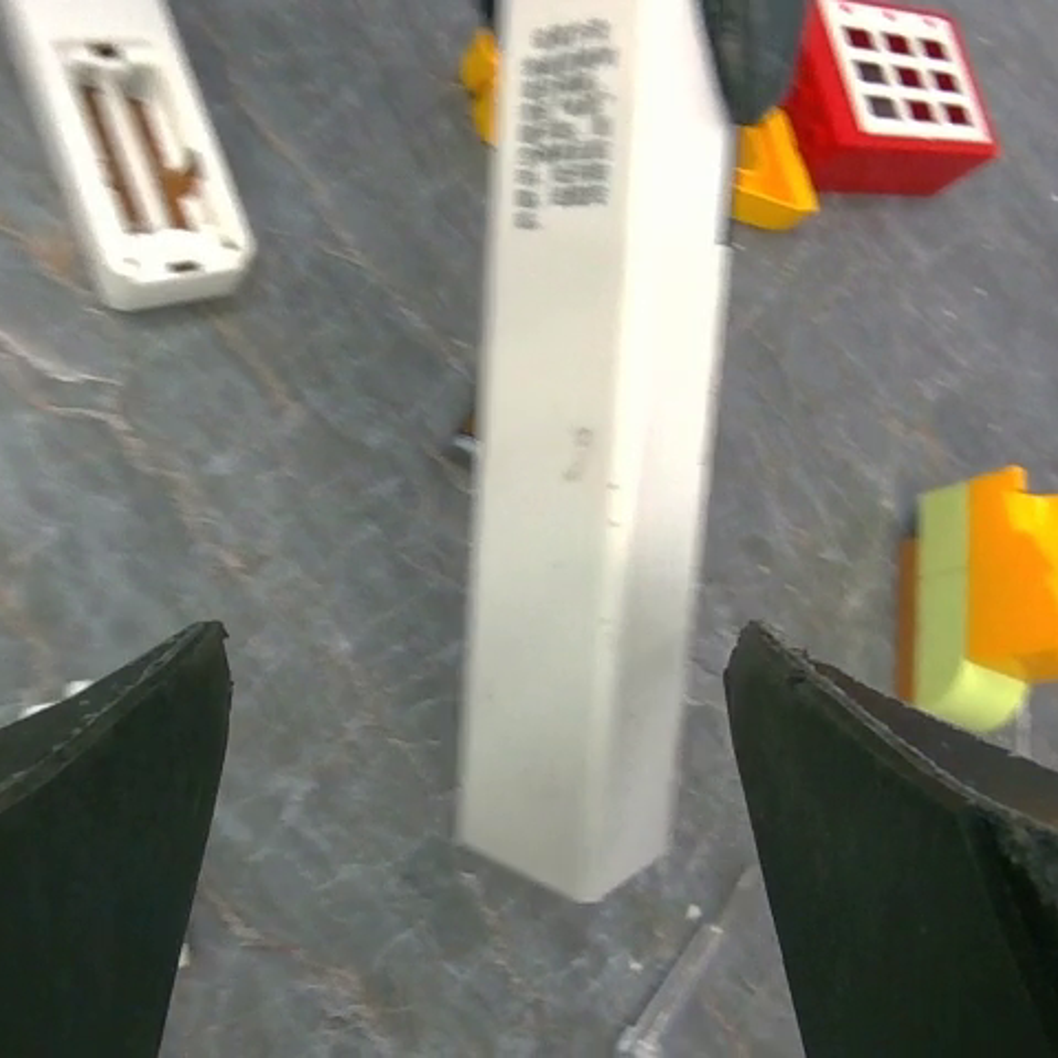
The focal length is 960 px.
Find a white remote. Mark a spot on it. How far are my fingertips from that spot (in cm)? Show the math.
Where the fingertips would meet: at (478, 639), depth ≈ 15.0 cm
White remote: at (596, 441), depth ≈ 13.3 cm
Ahead = object depth - fingertip depth = 13.3 - 15.0 = -1.7 cm
Right of the fingertips ≈ 1.6 cm
Down from the fingertips ≈ -2.9 cm
Straight-line distance = sqrt(ahead^2 + right^2 + down^2) = sqrt((-1.7)^2 + 1.6^2 + (-2.9)^2) = 3.7 cm
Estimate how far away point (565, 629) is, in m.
0.139
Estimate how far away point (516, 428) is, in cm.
14.1
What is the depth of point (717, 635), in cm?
29.7
